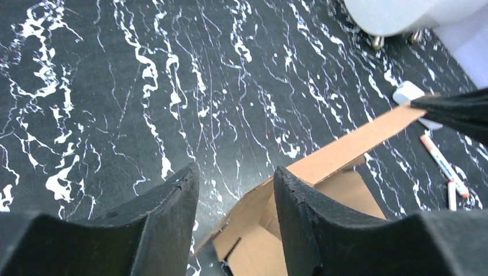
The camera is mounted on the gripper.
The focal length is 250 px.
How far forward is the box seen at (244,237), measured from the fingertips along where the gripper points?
0.023 meters
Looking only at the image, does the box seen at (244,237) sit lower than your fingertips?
yes
